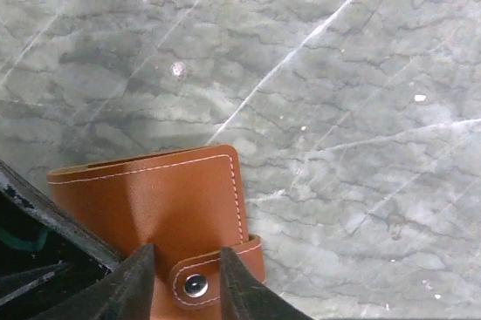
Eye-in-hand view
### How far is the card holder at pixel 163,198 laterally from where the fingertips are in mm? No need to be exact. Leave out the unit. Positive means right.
-8

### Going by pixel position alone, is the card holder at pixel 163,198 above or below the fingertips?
above

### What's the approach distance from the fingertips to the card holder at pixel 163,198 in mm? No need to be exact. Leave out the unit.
14

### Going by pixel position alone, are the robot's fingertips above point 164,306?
yes

